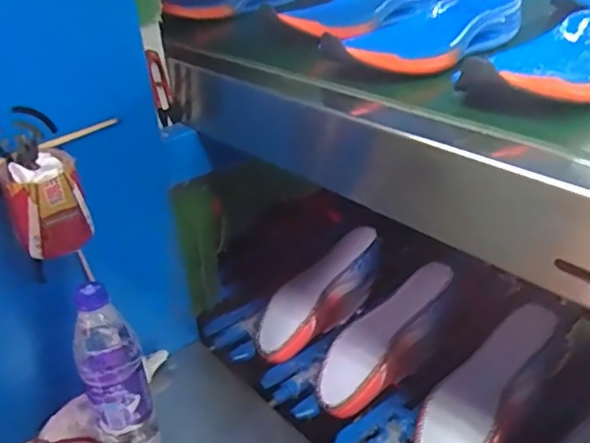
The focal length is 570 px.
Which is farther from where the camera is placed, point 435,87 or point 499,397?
point 499,397

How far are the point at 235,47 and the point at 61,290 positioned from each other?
0.395 m

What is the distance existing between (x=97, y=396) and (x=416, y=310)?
16.28 inches

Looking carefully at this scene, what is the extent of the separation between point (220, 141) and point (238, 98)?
0.226 feet

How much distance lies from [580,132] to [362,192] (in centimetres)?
33.3

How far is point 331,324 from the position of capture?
2.749 feet

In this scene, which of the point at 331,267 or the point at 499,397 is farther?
the point at 331,267

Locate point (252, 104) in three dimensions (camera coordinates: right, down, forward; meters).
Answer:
(-0.051, -0.140, 0.679)

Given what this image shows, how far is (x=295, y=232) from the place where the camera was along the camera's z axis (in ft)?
3.405

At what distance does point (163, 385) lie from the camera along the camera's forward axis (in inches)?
30.05

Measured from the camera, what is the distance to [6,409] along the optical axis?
2.331ft

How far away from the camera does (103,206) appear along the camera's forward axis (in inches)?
25.63

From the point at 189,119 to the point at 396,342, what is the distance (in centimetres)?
38.5

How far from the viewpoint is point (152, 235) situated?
695 millimetres

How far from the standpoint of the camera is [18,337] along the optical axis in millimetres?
689

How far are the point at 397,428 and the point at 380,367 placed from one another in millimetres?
74

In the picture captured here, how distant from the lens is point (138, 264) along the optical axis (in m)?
0.698

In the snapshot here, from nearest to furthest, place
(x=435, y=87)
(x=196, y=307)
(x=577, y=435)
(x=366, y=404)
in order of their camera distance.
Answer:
(x=435, y=87) < (x=577, y=435) < (x=366, y=404) < (x=196, y=307)

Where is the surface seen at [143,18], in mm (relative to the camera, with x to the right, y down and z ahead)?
(-166, -222, 618)

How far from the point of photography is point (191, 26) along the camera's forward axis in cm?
78.5

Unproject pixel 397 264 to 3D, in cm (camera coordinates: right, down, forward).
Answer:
(15.8, 6.7, 88.5)

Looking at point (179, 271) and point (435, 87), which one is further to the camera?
point (179, 271)

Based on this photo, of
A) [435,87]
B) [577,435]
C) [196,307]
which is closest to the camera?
[435,87]
